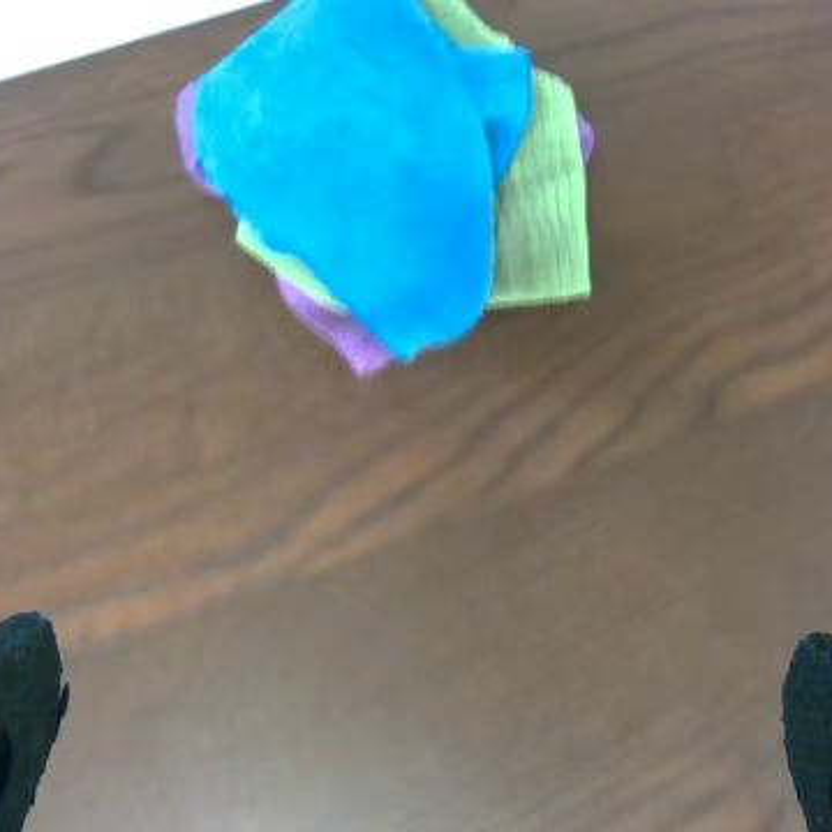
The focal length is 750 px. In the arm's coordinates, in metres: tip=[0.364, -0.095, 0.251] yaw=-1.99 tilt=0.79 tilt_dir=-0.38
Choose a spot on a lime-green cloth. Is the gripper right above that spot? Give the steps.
Lime-green cloth: at (541, 276)
Going straight down, the gripper lands at: (443, 691)
Gap right in the image ≈ 0.050 m
Gap up in the image ≈ 0.199 m
Image right, in the arm's axes = (cos(yaw), sin(yaw)) = (cos(-1.99), sin(-1.99)) = (-0.407, -0.913)
Image up, in the arm's axes = (-sin(yaw), cos(yaw)) = (0.913, -0.407)
Move = gap right * image right + gap up * image up = 0.050 * (-0.407, -0.913) + 0.199 * (0.913, -0.407) = (0.161, -0.127) m
Target = tip + move = (0.364, -0.095) + (0.161, -0.127) = (0.525, -0.222) m
Distance to move = sqrt(0.161^2 + (-0.127)^2) = 0.205 m
Lined up (within 0.02 m)? 0.205 >= 0.02, so no
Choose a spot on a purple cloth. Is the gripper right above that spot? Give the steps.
Purple cloth: at (336, 327)
Going straight down, the gripper lands at: (443, 691)
Gap right in the image ≈ -0.054 m
Gap up in the image ≈ 0.175 m
Image right, in the arm's axes = (cos(yaw), sin(yaw)) = (cos(-1.99), sin(-1.99)) = (-0.407, -0.913)
Image up, in the arm's axes = (-sin(yaw), cos(yaw)) = (0.913, -0.407)
Move = gap right * image right + gap up * image up = -0.054 * (-0.407, -0.913) + 0.175 * (0.913, -0.407) = (0.182, -0.022) m
Target = tip + move = (0.364, -0.095) + (0.182, -0.022) = (0.546, -0.117) m
Distance to move = sqrt(0.182^2 + (-0.022)^2) = 0.183 m
Lined up (within 0.02 m)? 0.183 >= 0.02, so no
